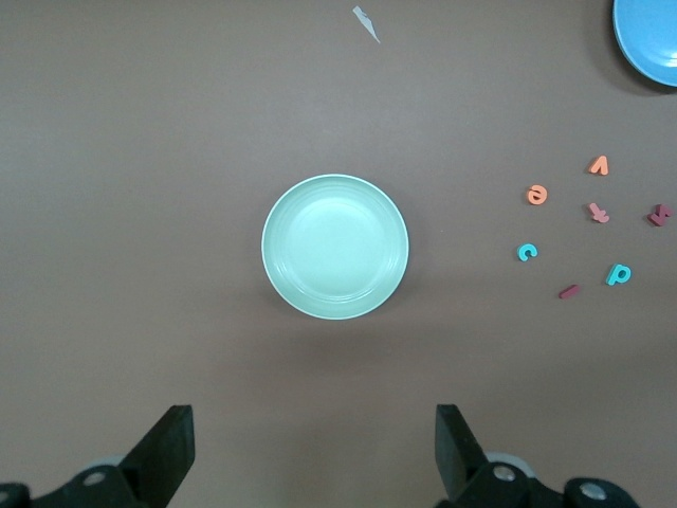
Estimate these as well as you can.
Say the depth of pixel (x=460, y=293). 58.3 cm.
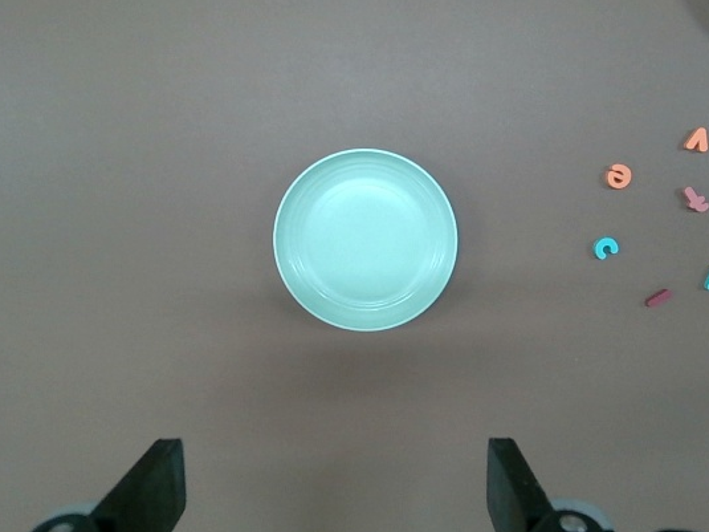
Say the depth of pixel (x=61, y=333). 61.8 cm.
